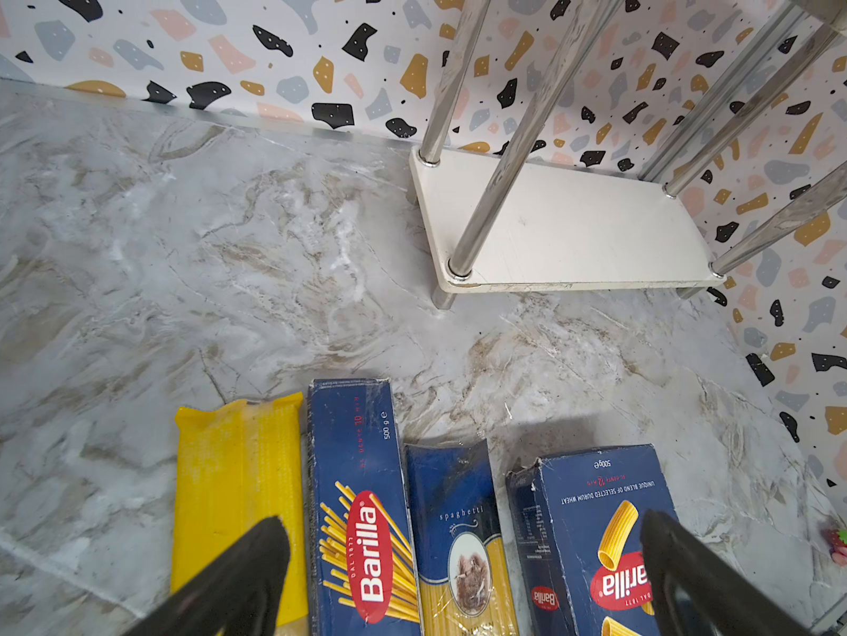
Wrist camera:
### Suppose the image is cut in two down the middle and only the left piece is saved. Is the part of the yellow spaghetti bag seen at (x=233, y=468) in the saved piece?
yes

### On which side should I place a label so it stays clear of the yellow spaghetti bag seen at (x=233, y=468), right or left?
right

